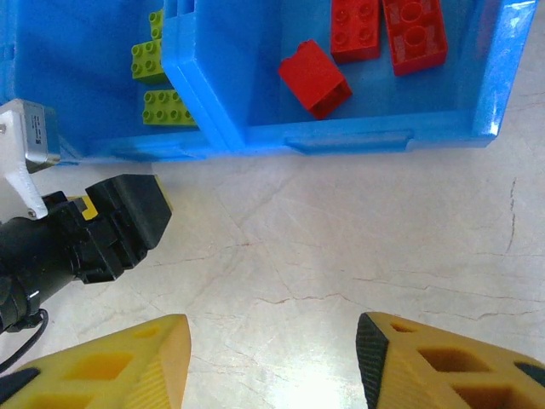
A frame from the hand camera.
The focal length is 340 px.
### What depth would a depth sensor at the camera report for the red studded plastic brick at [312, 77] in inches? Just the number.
8.8

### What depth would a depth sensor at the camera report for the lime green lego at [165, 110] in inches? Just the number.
11.8

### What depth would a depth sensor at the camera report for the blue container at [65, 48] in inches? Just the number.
10.3

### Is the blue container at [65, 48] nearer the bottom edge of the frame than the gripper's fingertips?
no

